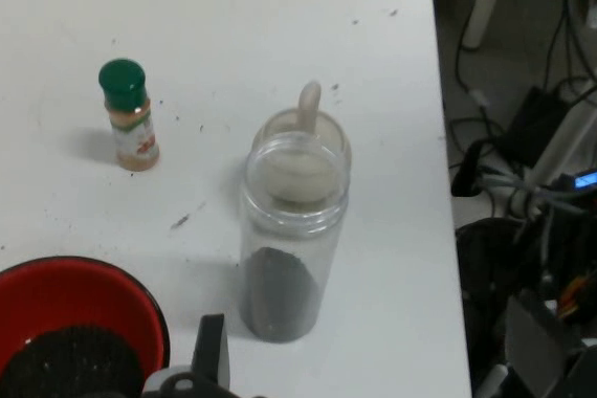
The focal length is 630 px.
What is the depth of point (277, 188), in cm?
34.7
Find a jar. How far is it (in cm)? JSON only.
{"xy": [295, 180], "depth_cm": 34.7}
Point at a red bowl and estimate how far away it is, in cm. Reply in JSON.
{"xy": [39, 295], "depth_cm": 46.7}
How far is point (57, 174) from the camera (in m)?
0.57
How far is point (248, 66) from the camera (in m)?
0.65
